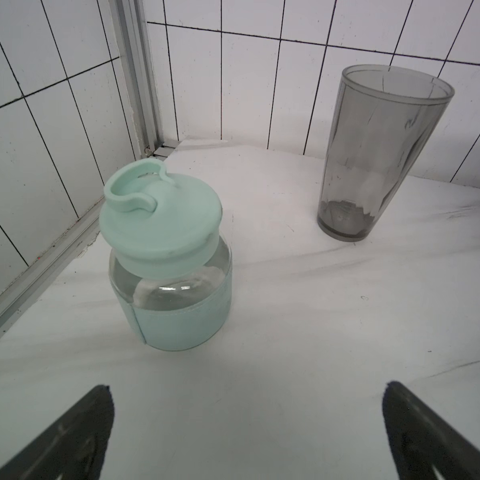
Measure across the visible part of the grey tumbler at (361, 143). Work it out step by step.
Real size ≈ 7.1 cm
Edge pixels: (331, 126), (408, 170)
Size in the image = √((408 - 331)² + (170 - 126)²) = 89 px
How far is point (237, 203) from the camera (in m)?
0.312
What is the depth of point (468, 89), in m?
0.313
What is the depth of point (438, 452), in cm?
6.6
